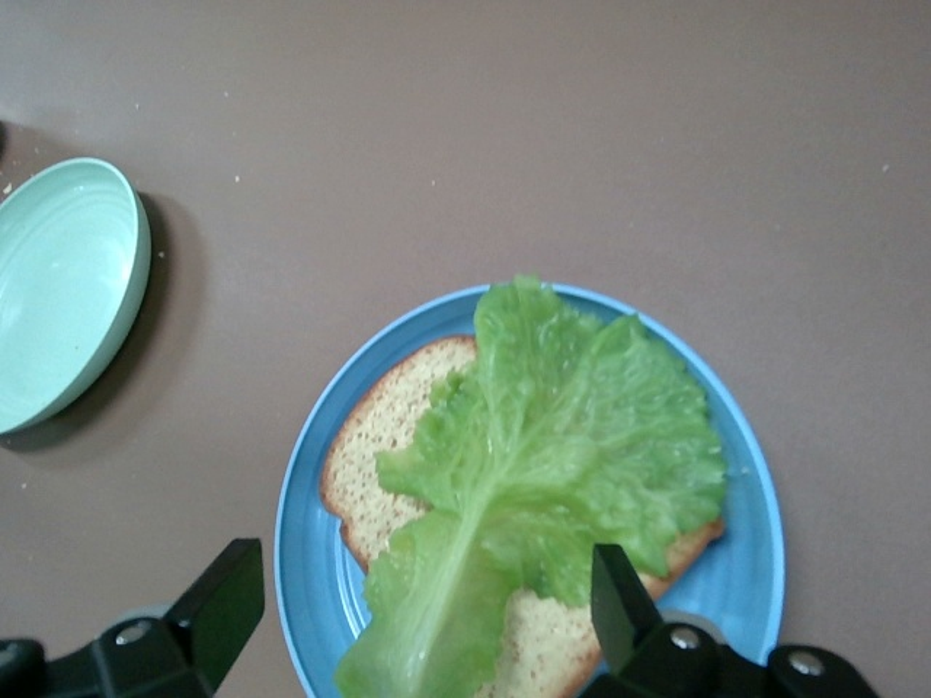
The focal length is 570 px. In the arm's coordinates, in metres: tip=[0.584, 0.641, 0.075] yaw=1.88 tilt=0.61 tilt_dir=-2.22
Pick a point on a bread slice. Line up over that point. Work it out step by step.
Bread slice: pixel (381, 438)
Spot straight below the gripper: (463, 557)
Offset right in the image ~ -0.047 m
Offset up in the image ~ 0.050 m
Image right, in the arm's axes = (cos(yaw), sin(yaw)) = (cos(1.88), sin(1.88)) = (-0.304, 0.953)
Image up, in the arm's axes = (-sin(yaw), cos(yaw)) = (-0.953, -0.304)
Move = offset right * image right + offset up * image up = -0.047 * (-0.304, 0.953) + 0.050 * (-0.953, -0.304) = (-0.033, -0.060) m
Target = tip + move = (0.584, 0.641) + (-0.033, -0.060) = (0.551, 0.581) m
Distance to move = sqrt((-0.033)**2 + (-0.060)**2) = 0.068 m
Already lined up (within 0.02 m)? 0.068 >= 0.02, so no
